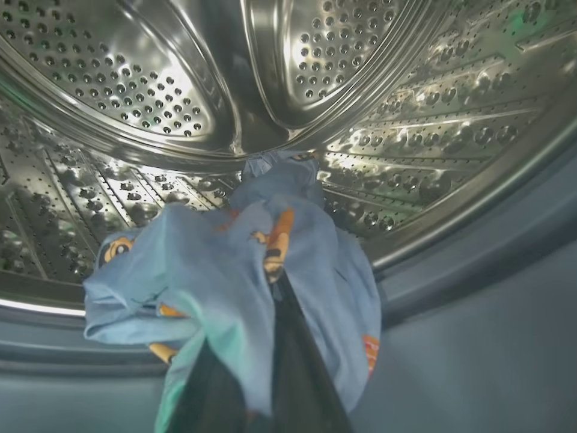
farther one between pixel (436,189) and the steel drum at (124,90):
The steel drum at (124,90).
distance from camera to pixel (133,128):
14.2 inches.
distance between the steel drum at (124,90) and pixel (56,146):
3.9 inches.
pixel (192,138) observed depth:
15.1 inches.
